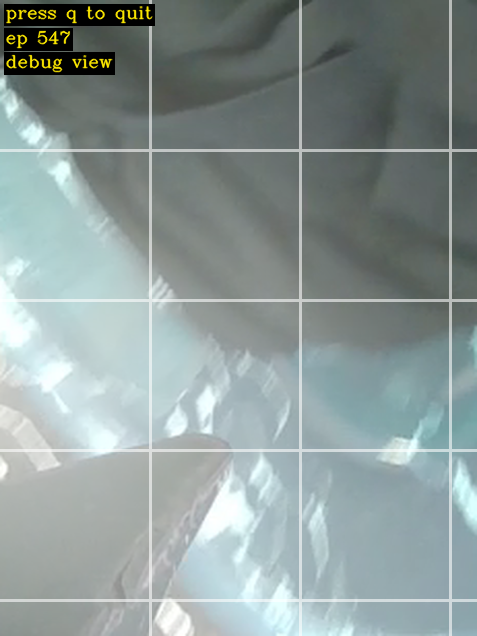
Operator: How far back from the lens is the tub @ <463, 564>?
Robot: 32.4 cm
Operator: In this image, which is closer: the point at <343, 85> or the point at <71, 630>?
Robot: The point at <71, 630>
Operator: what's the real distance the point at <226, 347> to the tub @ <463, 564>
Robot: 13.1 cm
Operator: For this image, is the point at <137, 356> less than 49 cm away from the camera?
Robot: Yep
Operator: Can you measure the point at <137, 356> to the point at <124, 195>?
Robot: 6.1 cm
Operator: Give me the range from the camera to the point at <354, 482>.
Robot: 32.3 cm
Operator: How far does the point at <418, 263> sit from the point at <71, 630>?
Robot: 18.9 cm
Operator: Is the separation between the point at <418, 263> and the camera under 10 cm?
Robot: Nope
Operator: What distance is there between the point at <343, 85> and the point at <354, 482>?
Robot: 17.7 cm
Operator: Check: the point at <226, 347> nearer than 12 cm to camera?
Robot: Nope
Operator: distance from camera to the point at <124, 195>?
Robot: 28.9 cm
